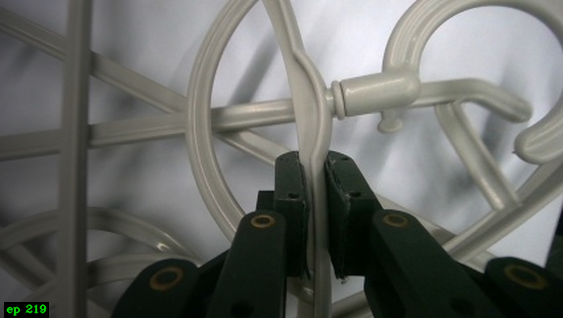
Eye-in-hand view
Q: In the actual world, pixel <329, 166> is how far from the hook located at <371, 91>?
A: 26 millimeters
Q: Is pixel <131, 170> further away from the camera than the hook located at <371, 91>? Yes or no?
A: yes
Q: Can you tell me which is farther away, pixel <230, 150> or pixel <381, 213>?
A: pixel <230, 150>
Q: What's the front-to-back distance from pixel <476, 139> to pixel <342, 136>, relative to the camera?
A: 28 millimeters
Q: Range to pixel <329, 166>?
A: 91 millimeters
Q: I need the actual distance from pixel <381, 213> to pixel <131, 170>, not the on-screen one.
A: 118 millimeters
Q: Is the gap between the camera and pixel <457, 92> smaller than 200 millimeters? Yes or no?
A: yes
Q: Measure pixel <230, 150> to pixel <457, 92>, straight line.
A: 101 millimeters
